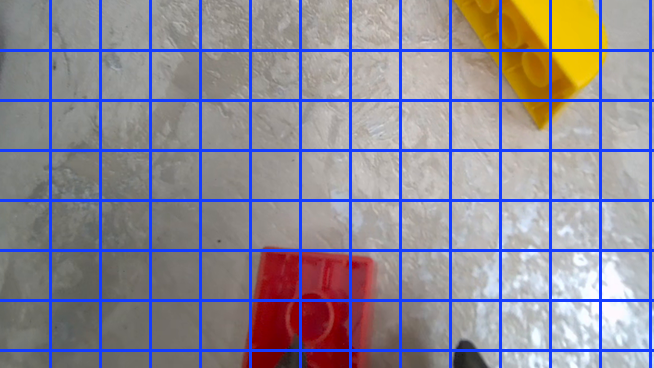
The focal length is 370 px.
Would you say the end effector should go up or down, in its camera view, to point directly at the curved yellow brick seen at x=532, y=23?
Up

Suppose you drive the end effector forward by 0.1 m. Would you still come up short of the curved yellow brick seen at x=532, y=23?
No

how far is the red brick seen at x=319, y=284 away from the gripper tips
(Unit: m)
0.023 m

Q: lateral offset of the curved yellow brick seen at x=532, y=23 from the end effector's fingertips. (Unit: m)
Right by 0.047 m

